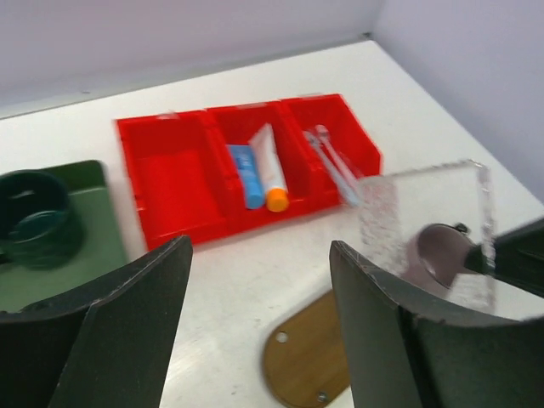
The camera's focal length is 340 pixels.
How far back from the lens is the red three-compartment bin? 0.482 meters.
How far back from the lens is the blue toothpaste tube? 0.512 meters.
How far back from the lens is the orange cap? 0.435 meters.
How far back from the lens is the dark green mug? 0.404 meters.
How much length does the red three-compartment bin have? 0.344 meters.
